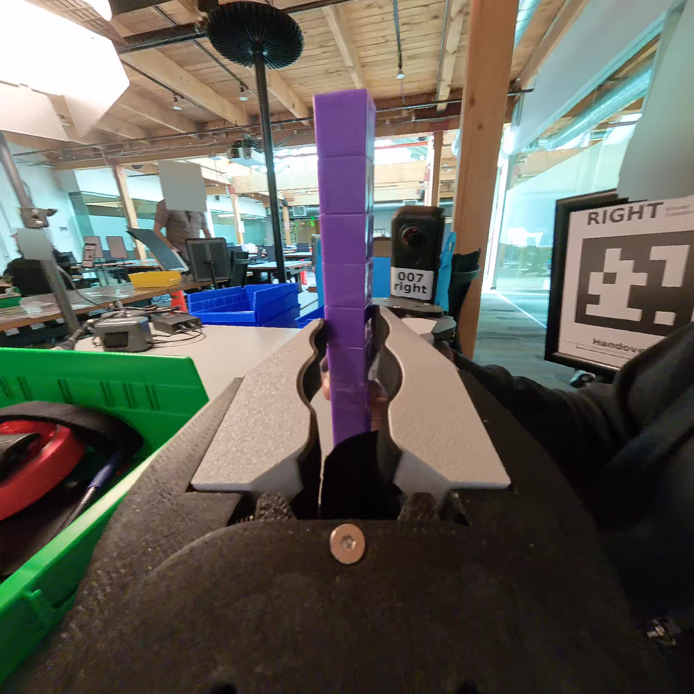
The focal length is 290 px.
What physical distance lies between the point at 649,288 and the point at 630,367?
236 mm

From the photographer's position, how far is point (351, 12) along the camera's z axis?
3.15m

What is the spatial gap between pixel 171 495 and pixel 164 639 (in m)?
0.03

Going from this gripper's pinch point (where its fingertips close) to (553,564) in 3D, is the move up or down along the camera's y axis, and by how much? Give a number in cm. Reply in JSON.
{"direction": "down", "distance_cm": 5.4}

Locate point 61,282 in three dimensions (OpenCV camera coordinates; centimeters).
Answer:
(-61.0, -13.9, 62.2)

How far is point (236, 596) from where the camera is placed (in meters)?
0.04

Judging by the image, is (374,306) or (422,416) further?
(374,306)

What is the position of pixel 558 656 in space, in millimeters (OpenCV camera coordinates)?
(28, 41, 39)

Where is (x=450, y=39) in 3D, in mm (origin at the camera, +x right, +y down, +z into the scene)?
(1156, -3428, 3251)

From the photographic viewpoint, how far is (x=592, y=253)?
1.625ft

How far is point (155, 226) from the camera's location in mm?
3420

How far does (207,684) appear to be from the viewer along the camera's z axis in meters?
0.04

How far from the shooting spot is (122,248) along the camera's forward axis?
4.45 metres

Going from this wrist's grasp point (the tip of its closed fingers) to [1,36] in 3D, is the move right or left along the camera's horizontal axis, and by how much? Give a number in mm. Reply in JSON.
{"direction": "left", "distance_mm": 467}

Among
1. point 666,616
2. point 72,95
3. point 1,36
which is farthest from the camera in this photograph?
point 72,95

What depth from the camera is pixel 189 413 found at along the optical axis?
255 mm

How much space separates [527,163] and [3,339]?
5768 millimetres

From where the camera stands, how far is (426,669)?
0.04 m

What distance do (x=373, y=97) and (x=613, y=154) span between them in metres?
3.64

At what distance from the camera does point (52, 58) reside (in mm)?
456

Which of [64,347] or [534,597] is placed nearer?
[534,597]

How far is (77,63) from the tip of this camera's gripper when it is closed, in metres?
0.71

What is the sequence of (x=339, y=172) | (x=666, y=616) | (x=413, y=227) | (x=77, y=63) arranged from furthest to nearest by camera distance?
(x=77, y=63), (x=413, y=227), (x=666, y=616), (x=339, y=172)

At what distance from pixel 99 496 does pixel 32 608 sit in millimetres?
118

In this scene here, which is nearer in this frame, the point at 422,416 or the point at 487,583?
the point at 487,583

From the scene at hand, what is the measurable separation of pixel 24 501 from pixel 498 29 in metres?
1.99

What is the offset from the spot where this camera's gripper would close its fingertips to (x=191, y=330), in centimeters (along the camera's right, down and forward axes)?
(-35.5, -2.2, 51.2)
